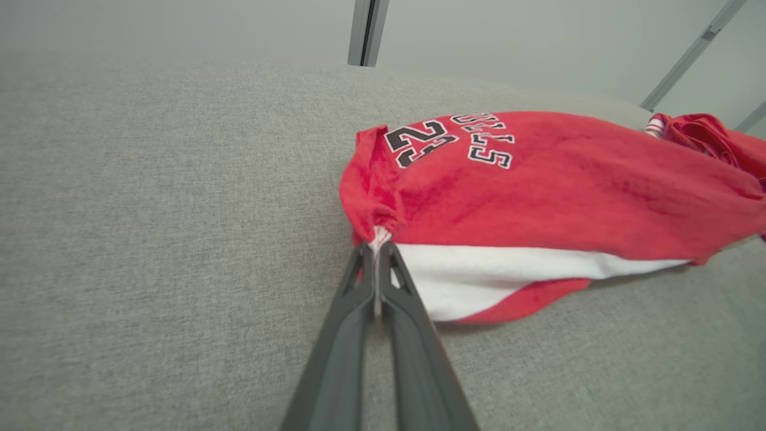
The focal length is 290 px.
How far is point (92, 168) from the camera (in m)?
0.15
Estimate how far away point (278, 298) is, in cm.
12.8
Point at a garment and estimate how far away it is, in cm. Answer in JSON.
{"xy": [528, 204], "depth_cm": 14.6}
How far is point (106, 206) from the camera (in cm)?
13.8
